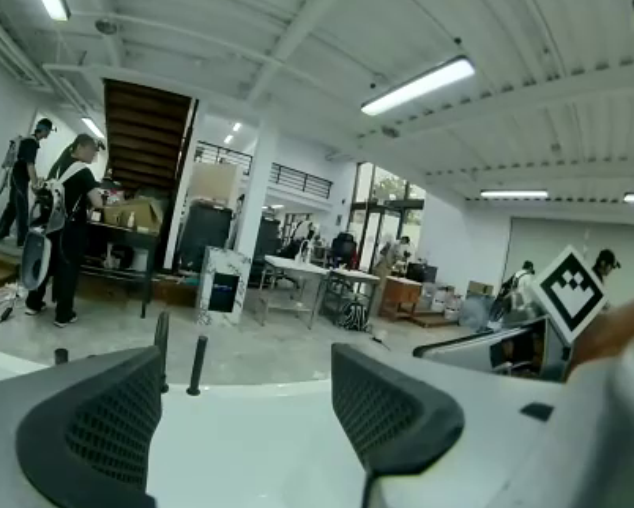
Tell me which of pixel (186,444) and pixel (328,196) sits nearer to the lens. Answer: Pixel (186,444).
How far does pixel (297,284) lie from the point of view of this shot? Answer: 391 cm.
Estimate the distance from the camera to pixel (276,22). Answer: 150 cm.
Depth comparison between pixel (164,439) and pixel (101,82): which is farther? Answer: Pixel (101,82).
Can you tell how far pixel (302,57) is from the camera? Answer: 195 cm.
Measure the straight-line distance from pixel (302,57) to pixel (186,444). Answer: 286 cm.
Pixel (164,439) and pixel (276,22): distance? Answer: 266 cm.
